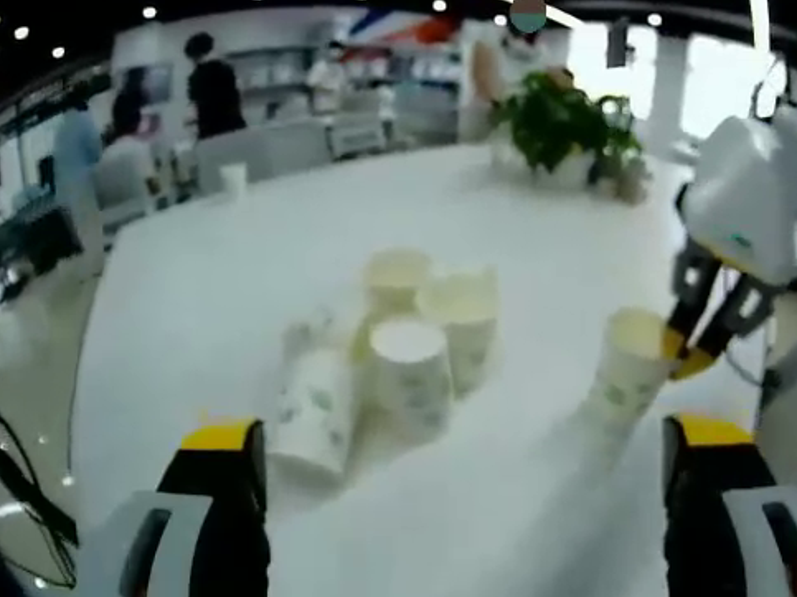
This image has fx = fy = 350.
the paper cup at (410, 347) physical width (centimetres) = 5.6
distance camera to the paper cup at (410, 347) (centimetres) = 24.3
